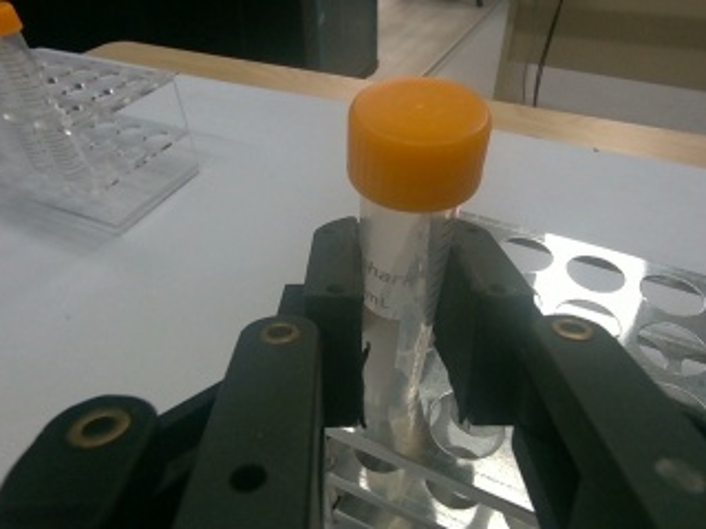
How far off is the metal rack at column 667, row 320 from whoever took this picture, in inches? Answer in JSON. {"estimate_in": 5.5}
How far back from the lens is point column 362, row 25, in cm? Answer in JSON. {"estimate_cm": 184.4}
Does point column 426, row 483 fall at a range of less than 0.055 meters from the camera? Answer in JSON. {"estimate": false}
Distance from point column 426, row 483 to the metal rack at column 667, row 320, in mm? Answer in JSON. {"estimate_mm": 86}
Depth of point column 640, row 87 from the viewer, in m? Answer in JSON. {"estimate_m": 1.304}
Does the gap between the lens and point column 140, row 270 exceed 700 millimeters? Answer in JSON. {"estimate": false}
